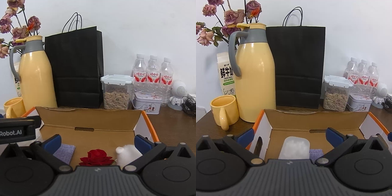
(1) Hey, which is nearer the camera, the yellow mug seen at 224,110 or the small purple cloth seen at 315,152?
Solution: the small purple cloth
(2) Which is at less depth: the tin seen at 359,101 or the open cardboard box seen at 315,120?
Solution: the open cardboard box
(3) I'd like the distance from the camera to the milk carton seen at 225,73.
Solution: 378 mm
